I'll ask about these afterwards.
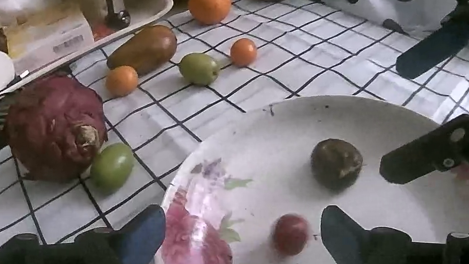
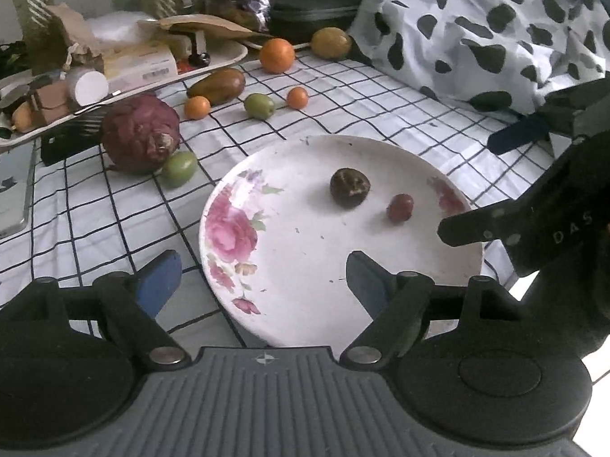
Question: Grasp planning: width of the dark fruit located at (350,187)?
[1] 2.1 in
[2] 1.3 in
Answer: [2] 1.3 in

